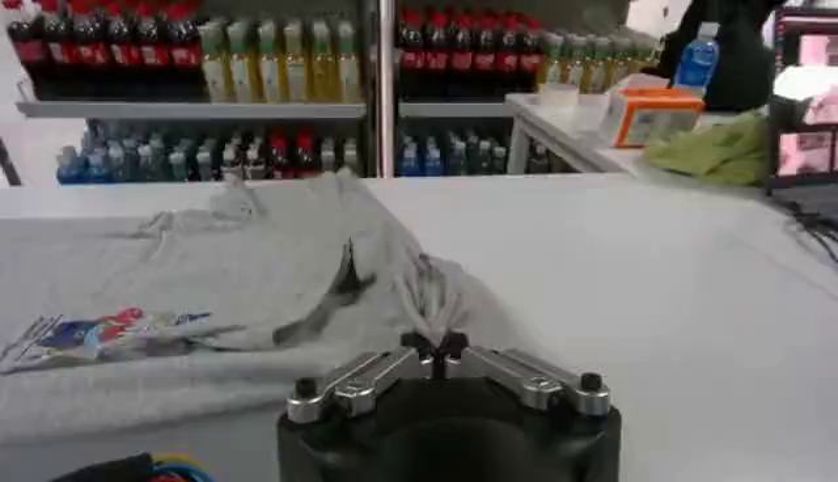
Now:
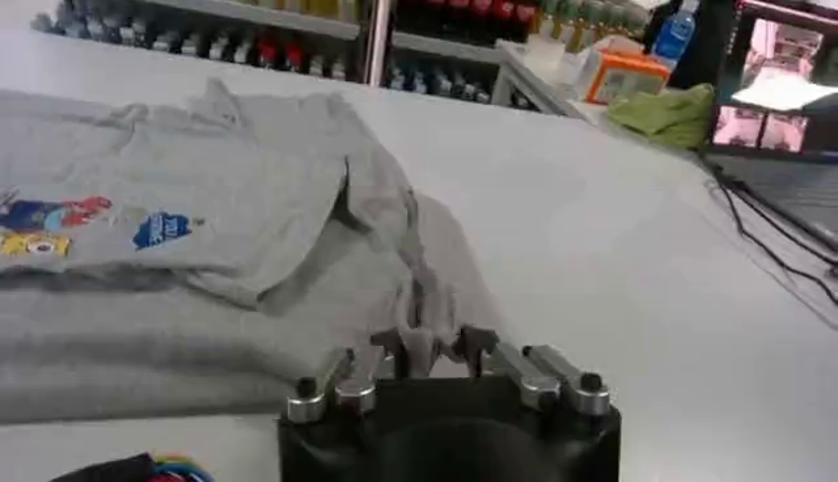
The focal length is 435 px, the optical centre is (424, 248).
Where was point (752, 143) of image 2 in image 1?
[824, 167]
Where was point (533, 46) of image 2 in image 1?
[546, 95]
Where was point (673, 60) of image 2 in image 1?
[701, 88]
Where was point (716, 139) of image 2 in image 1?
[782, 172]
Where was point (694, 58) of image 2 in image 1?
[719, 78]
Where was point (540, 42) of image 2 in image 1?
[553, 91]
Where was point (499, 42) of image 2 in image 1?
[509, 96]
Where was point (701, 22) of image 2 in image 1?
[722, 44]
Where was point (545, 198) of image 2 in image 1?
[608, 291]
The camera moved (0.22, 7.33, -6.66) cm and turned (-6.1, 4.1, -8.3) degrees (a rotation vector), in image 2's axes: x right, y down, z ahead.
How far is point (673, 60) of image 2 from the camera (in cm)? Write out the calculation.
Same point in image 1: (701, 88)
Lens distortion: small
Without the rotation = (701, 88) rotated by (6.1, -4.1, 8.3) degrees = (692, 82)
Disparity in y = 82 − 60 = 22 px
Pixels from centre = 82 − 248 = -166 px
Depth = (focal length × move down − pixels from centre × move ahead) / disparity = (435 × 7.33 − (-166) × (-6.66)) / 22 = (3188.55 − 1105.56) / 22 = 2082.99 / 22 = 94.7 cm
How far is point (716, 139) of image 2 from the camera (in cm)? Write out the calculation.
Same point in image 1: (782, 172)
Lens distortion: small
Without the rotation = (782, 172) rotated by (6.1, -4.1, 8.3) degrees = (748, 178)
Disparity in y = 178 − 139 = 39 px
Pixels from centre = 178 − 248 = -70 px
Depth = (focal length × move down − pixels from centre × move ahead) / disparity = (435 × 7.33 − (-70) × (-6.66)) / 39 = (3188.55 − 466.2) / 39 = 2722.35 / 39 = 69.8 cm
